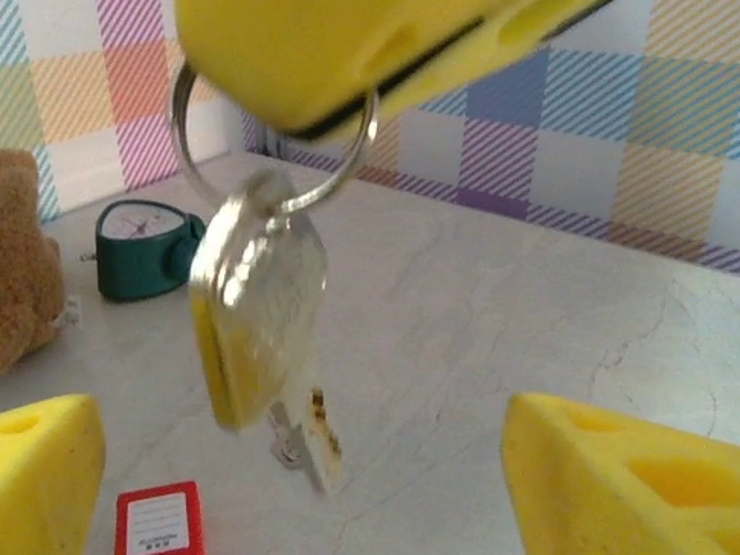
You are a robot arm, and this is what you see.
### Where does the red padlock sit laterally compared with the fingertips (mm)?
63 left

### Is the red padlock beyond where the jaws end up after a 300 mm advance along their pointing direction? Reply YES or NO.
NO.

